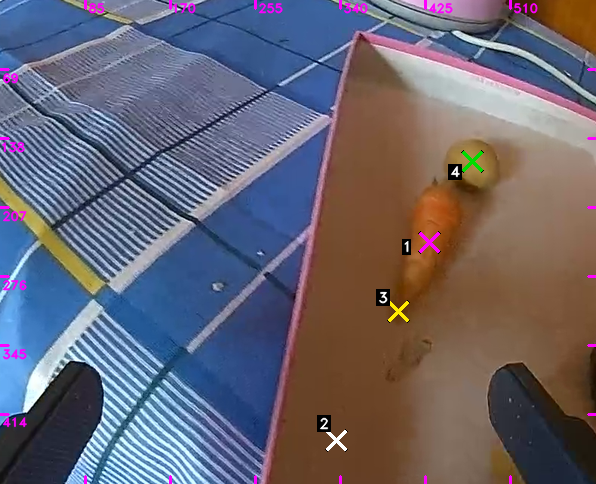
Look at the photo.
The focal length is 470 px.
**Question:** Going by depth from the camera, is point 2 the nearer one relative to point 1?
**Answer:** Yes.

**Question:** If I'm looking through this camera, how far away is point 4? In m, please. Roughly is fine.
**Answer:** 0.21 m.

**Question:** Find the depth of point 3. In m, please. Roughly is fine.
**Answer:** 0.17 m.

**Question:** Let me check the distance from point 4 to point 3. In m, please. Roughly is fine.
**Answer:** 0.09 m.

